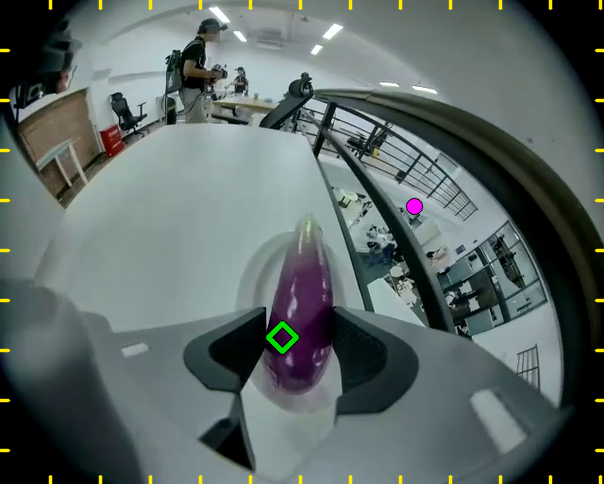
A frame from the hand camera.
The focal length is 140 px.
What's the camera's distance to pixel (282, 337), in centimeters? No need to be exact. 8 cm
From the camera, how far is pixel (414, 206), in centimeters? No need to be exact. 294 cm
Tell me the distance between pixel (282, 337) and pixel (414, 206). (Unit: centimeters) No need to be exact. 407 cm
